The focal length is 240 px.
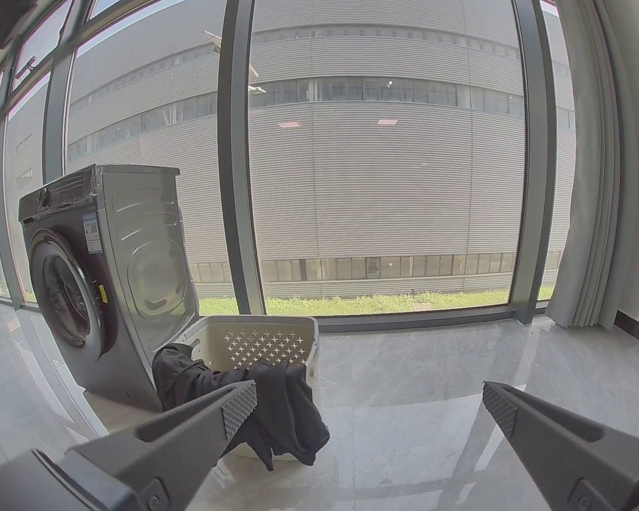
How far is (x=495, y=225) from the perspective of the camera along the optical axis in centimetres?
106.3

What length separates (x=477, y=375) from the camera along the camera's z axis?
76.7 cm

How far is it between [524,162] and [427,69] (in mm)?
695

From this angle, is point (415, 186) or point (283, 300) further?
point (283, 300)

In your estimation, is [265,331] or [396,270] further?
[396,270]

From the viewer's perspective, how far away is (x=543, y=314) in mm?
1053

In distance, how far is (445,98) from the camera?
935mm

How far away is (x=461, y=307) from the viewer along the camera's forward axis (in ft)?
3.943

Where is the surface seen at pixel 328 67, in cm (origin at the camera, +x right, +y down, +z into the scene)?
(1.0, -85.5, 95.5)

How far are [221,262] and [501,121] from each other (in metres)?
1.614

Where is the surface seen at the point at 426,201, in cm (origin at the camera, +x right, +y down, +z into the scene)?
(50.5, -26.4, 107.8)

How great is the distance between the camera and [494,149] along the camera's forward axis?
965mm

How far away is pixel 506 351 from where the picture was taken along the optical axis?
855 millimetres

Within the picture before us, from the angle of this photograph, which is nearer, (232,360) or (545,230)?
(232,360)

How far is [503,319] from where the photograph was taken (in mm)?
1105

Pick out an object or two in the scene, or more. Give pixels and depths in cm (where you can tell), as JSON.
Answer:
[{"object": "beige laundry basket", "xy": [261, 344], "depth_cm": 73.5}, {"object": "dark grey washing machine", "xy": [105, 269]}]

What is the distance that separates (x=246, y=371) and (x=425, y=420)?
1.901 ft

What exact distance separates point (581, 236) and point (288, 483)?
153.2cm
